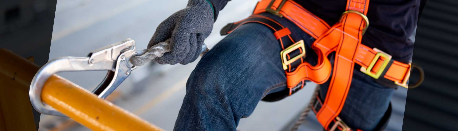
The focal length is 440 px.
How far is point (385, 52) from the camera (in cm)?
96.8
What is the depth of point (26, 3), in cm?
70.1
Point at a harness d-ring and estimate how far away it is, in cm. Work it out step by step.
Location: (408, 76)
Opposite edges: (402, 86), (422, 68)
Apparent span = sqrt((422 - 402)^2 + (86 - 68)^2) = 27 px
Physical span ≈ 6.0 cm
Distance = focal length * physical span / apparent span = 440 * 6.0 / 27 = 97.8 cm
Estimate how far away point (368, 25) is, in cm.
96.3
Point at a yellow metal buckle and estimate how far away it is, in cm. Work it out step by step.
Location: (373, 62)
Opposite edges: (368, 74), (386, 53)
Apparent span = sqrt((386 - 368)^2 + (74 - 53)^2) = 28 px
Physical span ≈ 6.1 cm
Distance = focal length * physical span / apparent span = 440 * 6.1 / 28 = 95.9 cm
